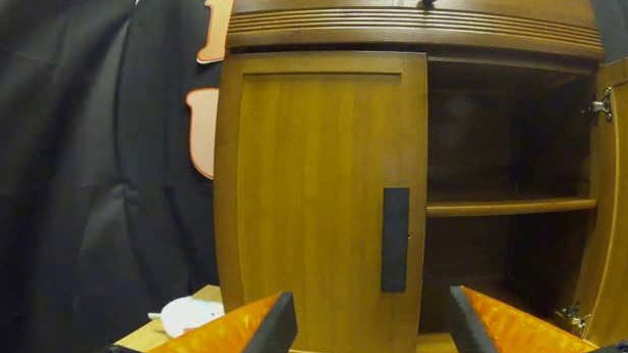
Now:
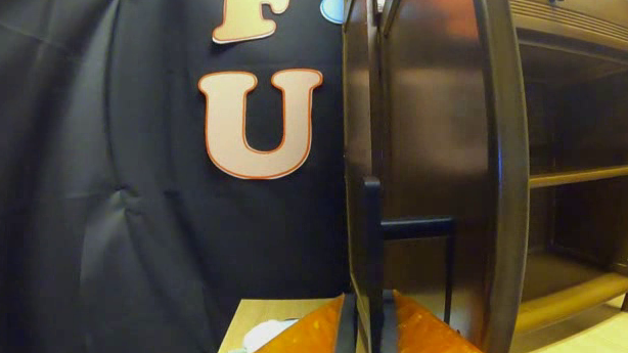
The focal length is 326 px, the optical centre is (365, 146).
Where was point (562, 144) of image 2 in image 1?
[523, 169]
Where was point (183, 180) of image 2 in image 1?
[175, 179]
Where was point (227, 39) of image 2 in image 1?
[207, 59]
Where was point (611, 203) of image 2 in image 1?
[558, 242]
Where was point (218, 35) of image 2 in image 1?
[201, 56]
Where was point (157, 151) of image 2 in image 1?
[155, 153]
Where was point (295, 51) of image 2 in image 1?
hidden
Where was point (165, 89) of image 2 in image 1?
[164, 101]
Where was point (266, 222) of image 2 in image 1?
hidden
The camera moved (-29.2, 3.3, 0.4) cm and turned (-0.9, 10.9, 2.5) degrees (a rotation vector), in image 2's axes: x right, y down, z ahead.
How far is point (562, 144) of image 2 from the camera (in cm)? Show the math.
In image 1: (523, 169)
Lens distortion: too large to triangulate
Depth ≈ 76.9 cm
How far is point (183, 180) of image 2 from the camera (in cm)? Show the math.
In image 1: (175, 179)
Lens distortion: too large to triangulate
Depth ≈ 82.1 cm
